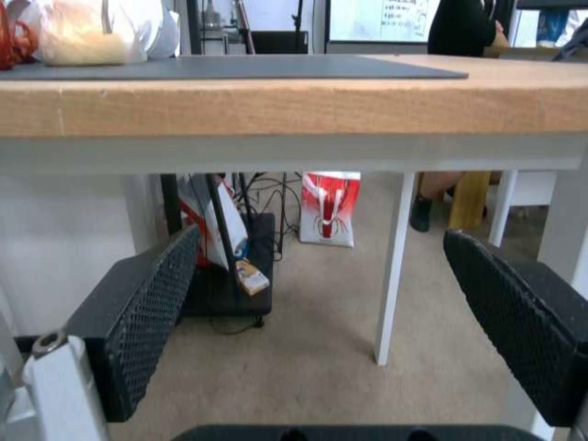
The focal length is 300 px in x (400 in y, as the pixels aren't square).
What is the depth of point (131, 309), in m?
0.07
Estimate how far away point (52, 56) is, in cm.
26.4
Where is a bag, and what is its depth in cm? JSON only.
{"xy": [329, 192], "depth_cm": 150.0}
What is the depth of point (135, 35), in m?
0.29
